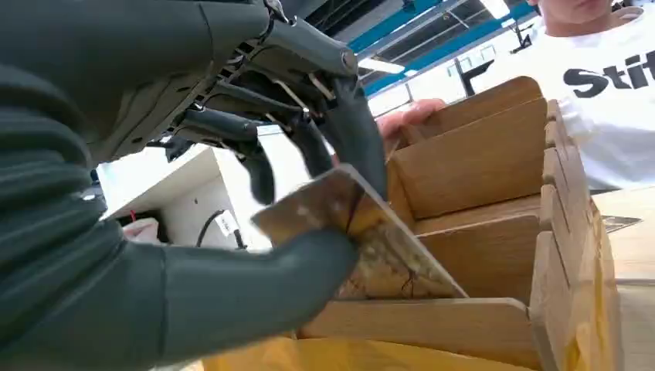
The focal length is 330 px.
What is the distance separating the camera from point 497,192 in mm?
192

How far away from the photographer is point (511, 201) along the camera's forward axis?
0.190 metres

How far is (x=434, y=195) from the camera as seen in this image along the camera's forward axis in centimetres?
21.3

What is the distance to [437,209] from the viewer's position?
0.214 m

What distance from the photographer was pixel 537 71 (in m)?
0.682

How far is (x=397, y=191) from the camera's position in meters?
0.219

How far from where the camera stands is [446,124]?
21.6 cm

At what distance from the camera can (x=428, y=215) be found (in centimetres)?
21.9

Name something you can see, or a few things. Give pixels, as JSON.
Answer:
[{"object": "worn brownish card", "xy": [378, 250]}]
